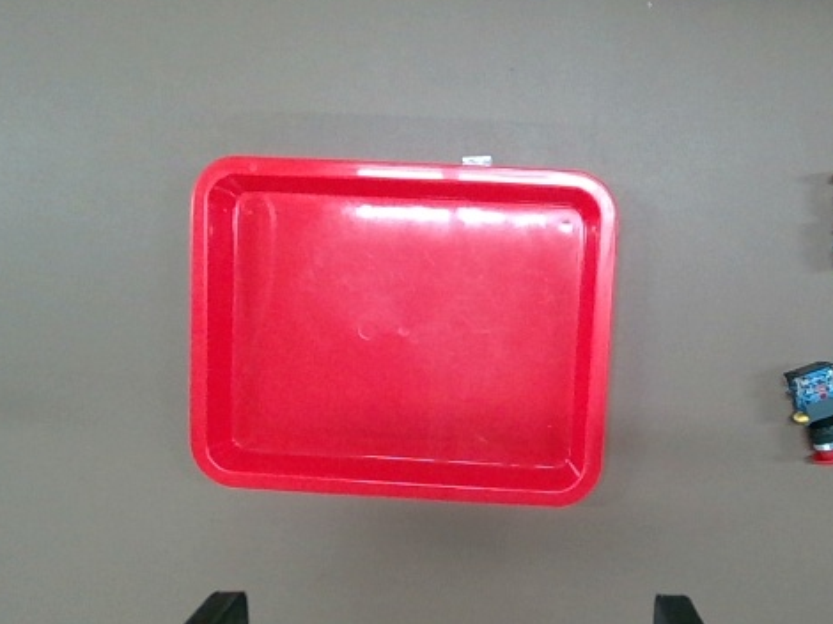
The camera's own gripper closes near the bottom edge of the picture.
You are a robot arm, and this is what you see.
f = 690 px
With depth held fixed, what translation aligns the gripper with the red tray located at x=403, y=319?
(A) left 67 millimeters, then up 51 millimeters (B) right 67 millimeters, then up 51 millimeters (C) left 67 millimeters, then down 51 millimeters (D) right 67 millimeters, then down 51 millimeters

(A) left 67 millimeters, then up 51 millimeters

From the fingertips, how far forward (along the gripper axis) is the red tray located at x=403, y=319?
(A) 281 millimeters (B) 407 millimeters (C) 853 millimeters (D) 589 millimeters

(B) 407 millimeters

